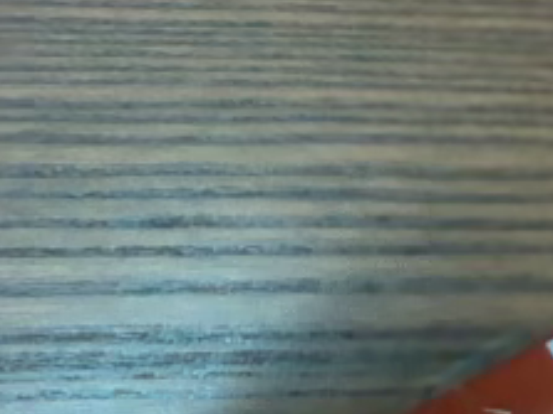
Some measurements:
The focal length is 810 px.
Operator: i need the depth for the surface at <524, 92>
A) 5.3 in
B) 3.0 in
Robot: A)
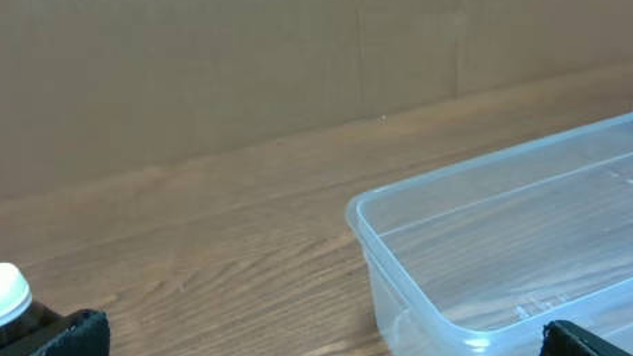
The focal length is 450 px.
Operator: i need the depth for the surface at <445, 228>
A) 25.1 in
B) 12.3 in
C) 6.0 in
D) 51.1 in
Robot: B)
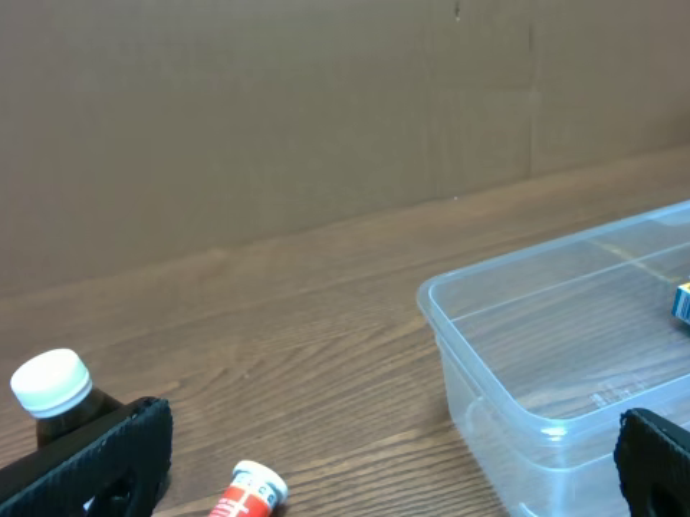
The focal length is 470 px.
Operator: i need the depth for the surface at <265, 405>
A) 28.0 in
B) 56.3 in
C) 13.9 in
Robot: C)
